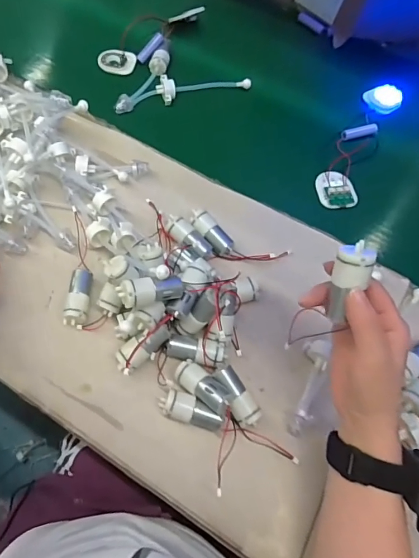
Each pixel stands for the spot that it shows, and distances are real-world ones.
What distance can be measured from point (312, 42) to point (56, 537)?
818 mm

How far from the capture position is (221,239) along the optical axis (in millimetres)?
499

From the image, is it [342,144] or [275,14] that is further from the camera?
[275,14]

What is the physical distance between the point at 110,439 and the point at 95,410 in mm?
32

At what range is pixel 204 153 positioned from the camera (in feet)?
2.28

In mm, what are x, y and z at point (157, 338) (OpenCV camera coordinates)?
(-56, 60, 427)

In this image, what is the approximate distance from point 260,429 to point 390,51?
65.5cm

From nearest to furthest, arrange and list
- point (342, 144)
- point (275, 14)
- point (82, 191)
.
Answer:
point (82, 191)
point (342, 144)
point (275, 14)

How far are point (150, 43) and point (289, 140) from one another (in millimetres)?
264

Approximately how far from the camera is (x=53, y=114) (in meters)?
0.50

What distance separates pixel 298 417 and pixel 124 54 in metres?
0.57

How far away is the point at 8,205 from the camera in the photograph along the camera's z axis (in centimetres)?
43.9

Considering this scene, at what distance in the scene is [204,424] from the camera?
0.42 meters

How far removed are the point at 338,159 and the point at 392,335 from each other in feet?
1.07

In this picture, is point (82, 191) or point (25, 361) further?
point (82, 191)

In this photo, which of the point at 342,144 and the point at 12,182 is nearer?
the point at 12,182

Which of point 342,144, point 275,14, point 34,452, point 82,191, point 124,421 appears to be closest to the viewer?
point 124,421

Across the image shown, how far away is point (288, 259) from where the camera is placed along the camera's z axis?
1.724 feet

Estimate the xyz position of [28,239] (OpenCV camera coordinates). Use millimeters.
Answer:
(-220, -48, 474)

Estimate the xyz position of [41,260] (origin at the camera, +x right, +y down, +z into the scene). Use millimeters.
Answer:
(-202, -23, 473)

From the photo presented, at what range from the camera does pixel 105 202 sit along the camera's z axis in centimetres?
48.0

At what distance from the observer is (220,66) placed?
72.1 cm

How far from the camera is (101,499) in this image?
0.47 metres
